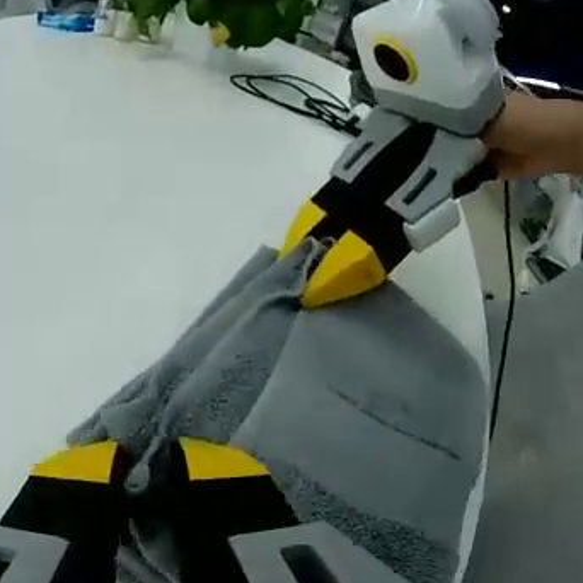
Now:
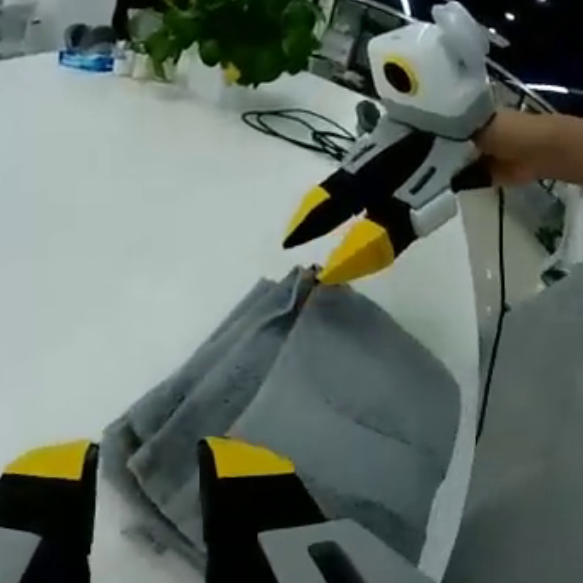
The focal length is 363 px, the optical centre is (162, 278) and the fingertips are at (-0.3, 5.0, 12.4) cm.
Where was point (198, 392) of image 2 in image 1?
[187, 389]
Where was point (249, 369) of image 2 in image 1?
[252, 358]
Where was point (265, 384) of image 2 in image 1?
[274, 373]
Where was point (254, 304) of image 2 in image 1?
[253, 279]
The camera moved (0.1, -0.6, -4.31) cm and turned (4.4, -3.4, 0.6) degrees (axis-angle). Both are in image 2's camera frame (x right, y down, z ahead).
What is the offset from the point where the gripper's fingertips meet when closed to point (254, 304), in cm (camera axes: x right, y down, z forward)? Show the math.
In image 1: (253, 279)
Lens distortion: small
Without the rotation = (253, 279) rotated by (-4.4, 3.4, -0.6) degrees = (277, 306)
Parallax in x = 277 - 254 = 23 px
Pixels from centre = 277 - 162 = 115 px
Depth = (focal length × move right - pixels from centre × move ahead) / parallax = (363 × 0.1 - 115 × (-4.31)) / 23 = (36.3 - (-495.65)) / 23 = 531.95 / 23 = 23.1 cm
Right of the camera ≈ 6.0 cm
Down from the camera ≈ 1.7 cm
From the fingertips = (right, down, depth) - fingertips = (6.0, 1.7, 23.1) - (-0.3, 5.0, 12.4) = (6.3, -3.3, 10.7) cm
Is that point where the fingertips would close? no
